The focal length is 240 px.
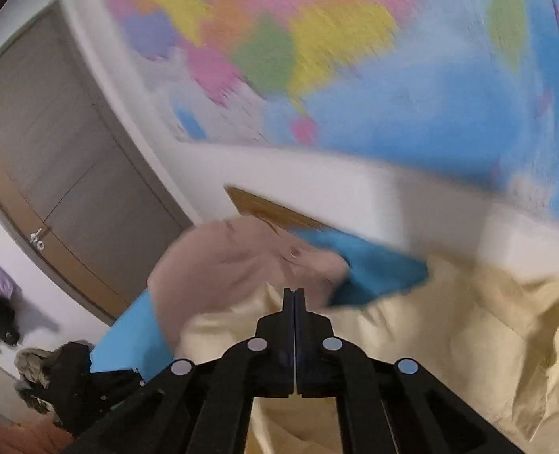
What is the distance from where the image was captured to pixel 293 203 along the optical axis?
342 mm

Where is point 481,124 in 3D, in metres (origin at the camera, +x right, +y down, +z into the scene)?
(0.106, -0.057, 0.090)

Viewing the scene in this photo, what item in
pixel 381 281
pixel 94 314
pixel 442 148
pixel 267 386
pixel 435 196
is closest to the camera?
pixel 267 386

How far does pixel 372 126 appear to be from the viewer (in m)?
0.155

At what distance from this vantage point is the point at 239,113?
0.271 meters

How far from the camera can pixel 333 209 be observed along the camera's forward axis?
0.902ft

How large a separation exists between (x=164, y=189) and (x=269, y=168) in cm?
96.7

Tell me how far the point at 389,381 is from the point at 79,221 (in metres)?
1.282

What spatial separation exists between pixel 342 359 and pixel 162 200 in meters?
1.226

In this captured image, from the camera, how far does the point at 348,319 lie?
20.4 cm

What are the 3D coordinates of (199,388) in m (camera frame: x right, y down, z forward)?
(-0.025, 0.049, 0.061)

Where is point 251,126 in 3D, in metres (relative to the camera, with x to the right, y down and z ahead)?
(-0.033, -0.119, 0.274)

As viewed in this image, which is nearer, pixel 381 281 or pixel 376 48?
pixel 376 48

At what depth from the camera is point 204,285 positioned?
33.9 centimetres

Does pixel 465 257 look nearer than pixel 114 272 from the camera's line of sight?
Yes

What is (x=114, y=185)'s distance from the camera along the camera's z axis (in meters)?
0.961

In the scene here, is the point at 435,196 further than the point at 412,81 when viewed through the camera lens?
Yes

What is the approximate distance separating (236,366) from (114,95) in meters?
1.240

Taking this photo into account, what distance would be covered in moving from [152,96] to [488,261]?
640 millimetres

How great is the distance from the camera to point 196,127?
1.321 feet

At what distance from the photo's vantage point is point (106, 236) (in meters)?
0.982

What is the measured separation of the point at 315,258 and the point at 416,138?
200mm

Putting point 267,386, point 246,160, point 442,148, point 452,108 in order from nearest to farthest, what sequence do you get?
1. point 267,386
2. point 452,108
3. point 442,148
4. point 246,160
